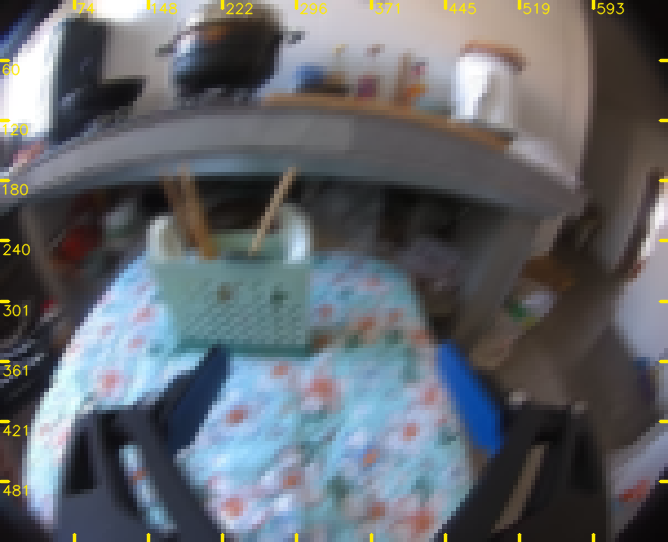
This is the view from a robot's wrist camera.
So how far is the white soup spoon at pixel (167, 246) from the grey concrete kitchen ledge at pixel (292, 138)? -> Around 21.9 cm
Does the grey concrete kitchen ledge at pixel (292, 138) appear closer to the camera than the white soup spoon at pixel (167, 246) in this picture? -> No
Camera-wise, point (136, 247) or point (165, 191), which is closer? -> Point (136, 247)
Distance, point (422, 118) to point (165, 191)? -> Around 102.2 cm
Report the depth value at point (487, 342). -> Around 75.4 cm
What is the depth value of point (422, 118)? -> Around 32.2 cm
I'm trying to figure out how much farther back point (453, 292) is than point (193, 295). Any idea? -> Around 41.5 cm
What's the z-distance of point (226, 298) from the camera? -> Around 25.6 cm
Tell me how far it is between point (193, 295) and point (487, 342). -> Around 88.1 cm
